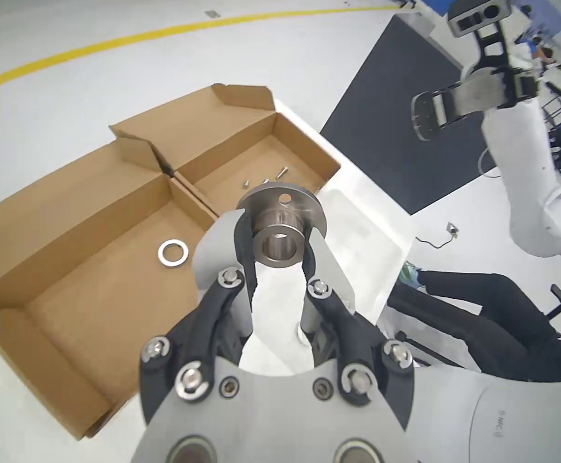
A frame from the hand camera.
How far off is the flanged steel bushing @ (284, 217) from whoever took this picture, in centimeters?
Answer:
It's roughly 12.6 cm from the lens.
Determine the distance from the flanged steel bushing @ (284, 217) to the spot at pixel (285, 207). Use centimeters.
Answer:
Around 0.5 cm, point to point.
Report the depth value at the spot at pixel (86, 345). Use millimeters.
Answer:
Close to 302 mm.
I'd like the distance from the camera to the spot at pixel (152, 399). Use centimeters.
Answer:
About 6.0 cm from the camera.
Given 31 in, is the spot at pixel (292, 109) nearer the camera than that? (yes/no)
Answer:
No
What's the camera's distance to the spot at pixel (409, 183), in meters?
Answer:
The camera is 1.214 m from the spot at pixel (409, 183).
